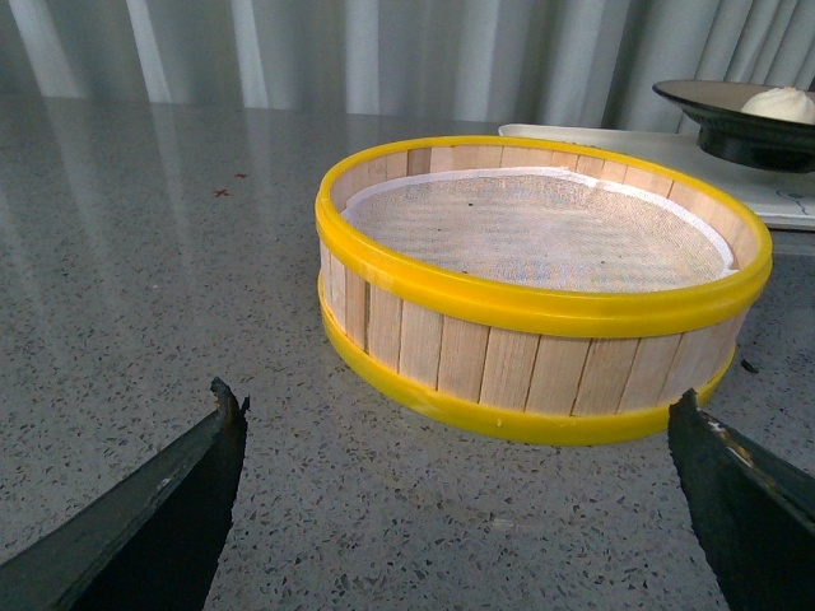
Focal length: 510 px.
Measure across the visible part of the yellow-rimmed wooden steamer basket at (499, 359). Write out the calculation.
True size ≈ 17.7 cm
Edges: (321, 258), (742, 323)
Size in the image = √((742 - 321)² + (323 - 258)²) = 426 px
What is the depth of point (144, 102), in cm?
72.1
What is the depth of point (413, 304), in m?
0.19
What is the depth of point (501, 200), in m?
0.35
